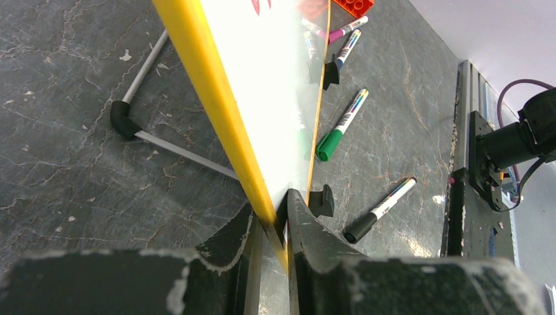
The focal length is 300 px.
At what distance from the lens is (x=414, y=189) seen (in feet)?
1.153

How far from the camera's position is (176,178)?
198mm

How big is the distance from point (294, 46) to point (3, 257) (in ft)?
0.559

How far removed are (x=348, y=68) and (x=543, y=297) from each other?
0.414 m

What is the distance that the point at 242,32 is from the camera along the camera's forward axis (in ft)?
0.229

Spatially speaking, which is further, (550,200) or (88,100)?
(550,200)

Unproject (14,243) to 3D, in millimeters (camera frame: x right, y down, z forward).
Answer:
(-125, 41, 141)

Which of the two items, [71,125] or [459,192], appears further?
[459,192]

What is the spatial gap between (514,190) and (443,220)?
24.5 centimetres

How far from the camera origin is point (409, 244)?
305mm

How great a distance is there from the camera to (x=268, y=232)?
120mm

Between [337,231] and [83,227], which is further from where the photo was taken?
[337,231]

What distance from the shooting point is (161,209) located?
18.5cm

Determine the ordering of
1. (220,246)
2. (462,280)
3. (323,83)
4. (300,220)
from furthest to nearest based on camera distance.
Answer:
(323,83) → (300,220) → (220,246) → (462,280)

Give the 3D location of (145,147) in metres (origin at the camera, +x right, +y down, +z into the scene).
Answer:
(-0.086, -0.007, 0.195)

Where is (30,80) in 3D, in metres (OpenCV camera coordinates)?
(-0.144, -0.044, 0.173)

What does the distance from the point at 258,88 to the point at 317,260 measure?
0.159 ft

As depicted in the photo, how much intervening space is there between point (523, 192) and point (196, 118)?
2.021 ft

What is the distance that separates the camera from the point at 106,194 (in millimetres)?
171

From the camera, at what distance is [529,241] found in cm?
47.1

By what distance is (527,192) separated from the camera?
560 millimetres

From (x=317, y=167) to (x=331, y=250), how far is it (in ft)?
0.656

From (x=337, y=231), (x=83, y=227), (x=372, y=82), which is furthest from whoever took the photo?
(x=372, y=82)
